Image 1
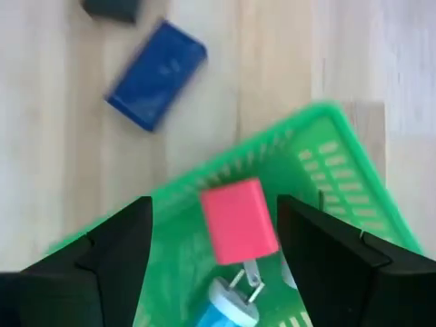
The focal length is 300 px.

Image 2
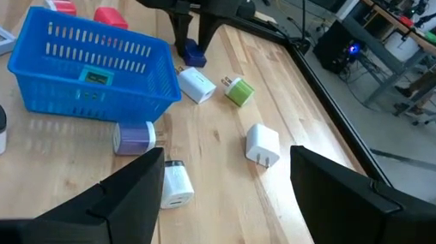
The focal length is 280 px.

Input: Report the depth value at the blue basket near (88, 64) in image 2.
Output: About 33.7cm.
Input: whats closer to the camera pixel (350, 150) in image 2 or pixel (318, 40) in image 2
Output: Pixel (350, 150) in image 2, by the look of it.
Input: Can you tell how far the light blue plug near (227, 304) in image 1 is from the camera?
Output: Roughly 17.0cm.
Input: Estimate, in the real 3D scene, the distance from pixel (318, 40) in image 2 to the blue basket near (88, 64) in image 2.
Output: 365.3cm
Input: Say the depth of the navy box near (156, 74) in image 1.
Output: Close to 18.2cm.
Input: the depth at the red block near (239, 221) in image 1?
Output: 15.9cm or so.
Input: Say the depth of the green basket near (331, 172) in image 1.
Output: Maybe 16.3cm.
